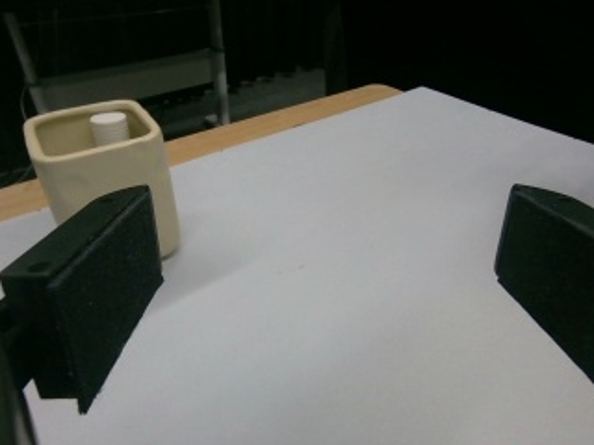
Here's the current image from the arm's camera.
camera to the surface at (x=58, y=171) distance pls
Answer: approximately 25.1cm
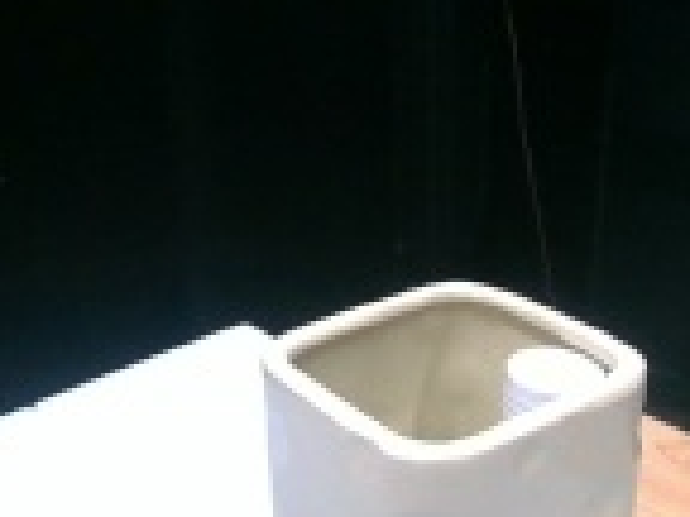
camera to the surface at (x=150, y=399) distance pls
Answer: approximately 48.6cm
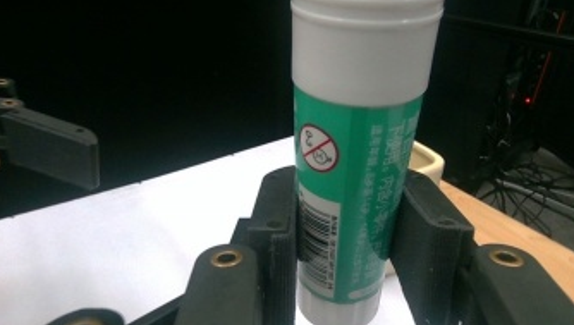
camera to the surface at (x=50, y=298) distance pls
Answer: approximately 31.0cm
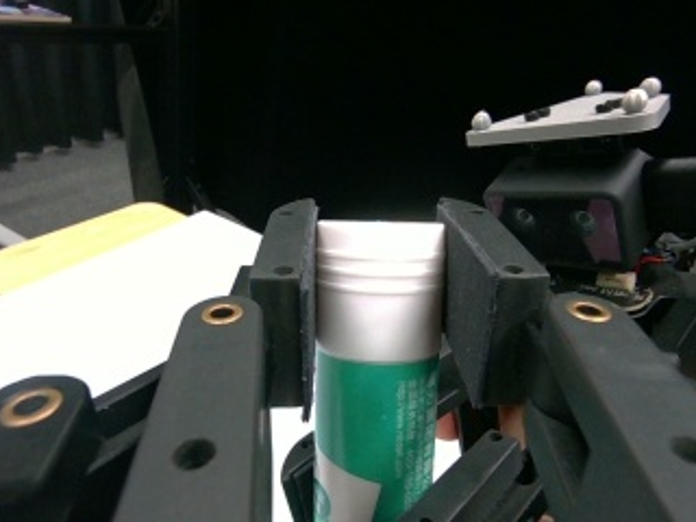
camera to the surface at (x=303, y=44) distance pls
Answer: approximately 104.9cm
